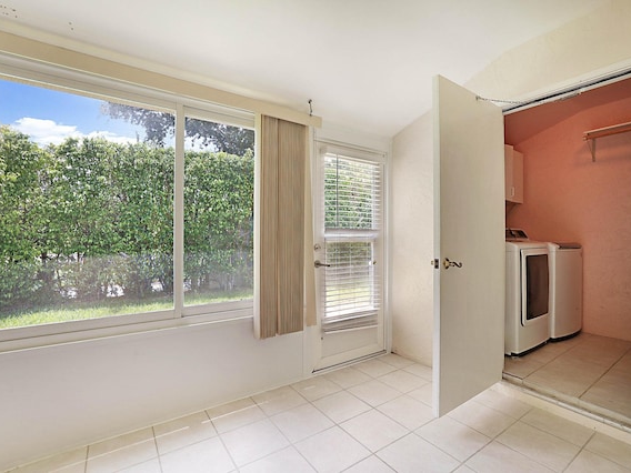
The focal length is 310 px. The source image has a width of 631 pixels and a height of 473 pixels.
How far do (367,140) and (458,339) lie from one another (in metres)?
1.96

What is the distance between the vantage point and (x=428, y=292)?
2870 millimetres

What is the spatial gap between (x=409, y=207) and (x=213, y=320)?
2.02 metres

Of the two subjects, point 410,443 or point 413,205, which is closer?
point 410,443

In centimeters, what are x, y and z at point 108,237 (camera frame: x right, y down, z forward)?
(-126, 0, 196)

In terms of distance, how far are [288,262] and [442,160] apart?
1.30 m

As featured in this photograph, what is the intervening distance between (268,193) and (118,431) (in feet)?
5.70

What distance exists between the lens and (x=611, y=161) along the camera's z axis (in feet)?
10.1

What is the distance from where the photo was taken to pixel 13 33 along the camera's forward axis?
64.8 inches

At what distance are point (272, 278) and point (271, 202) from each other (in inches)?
22.1

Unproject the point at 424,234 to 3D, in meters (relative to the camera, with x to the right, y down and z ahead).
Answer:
(1.02, -0.02, 2.88)

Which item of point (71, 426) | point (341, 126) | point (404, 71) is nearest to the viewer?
point (71, 426)

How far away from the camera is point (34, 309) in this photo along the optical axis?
70.1 inches

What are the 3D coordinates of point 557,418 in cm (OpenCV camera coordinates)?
(158, 119, 201)

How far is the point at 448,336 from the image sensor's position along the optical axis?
1.85 meters

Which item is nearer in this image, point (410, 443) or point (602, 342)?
point (410, 443)

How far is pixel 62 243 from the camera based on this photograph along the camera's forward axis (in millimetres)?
1840

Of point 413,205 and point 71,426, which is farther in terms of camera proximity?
point 413,205

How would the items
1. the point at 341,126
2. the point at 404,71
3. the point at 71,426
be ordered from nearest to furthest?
the point at 71,426 < the point at 404,71 < the point at 341,126

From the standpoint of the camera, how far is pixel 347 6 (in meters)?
1.76

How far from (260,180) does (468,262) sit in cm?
152

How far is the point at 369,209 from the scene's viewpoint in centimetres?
305

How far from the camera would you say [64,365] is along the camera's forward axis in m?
1.78
